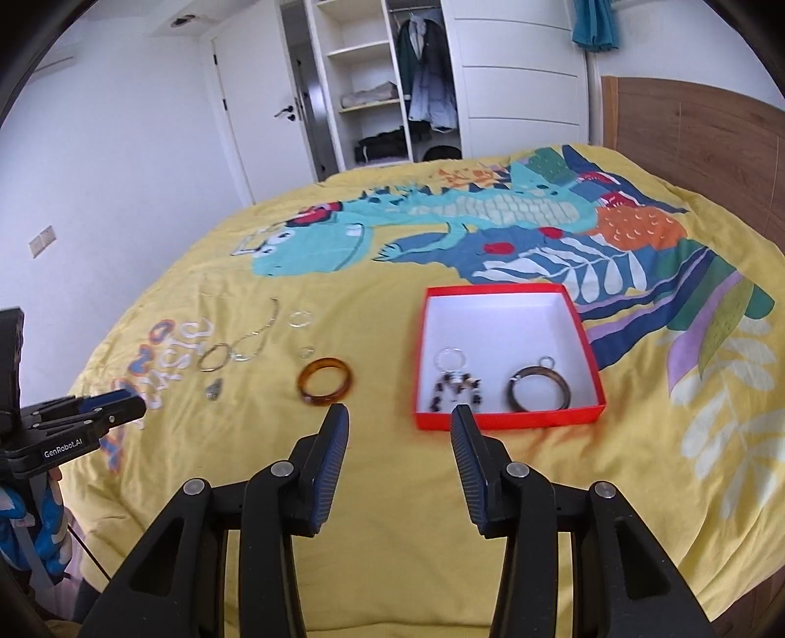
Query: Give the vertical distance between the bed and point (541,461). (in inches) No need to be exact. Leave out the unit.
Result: 0
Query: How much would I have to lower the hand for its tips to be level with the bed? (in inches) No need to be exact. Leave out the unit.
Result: 7
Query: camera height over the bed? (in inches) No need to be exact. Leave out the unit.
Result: 11
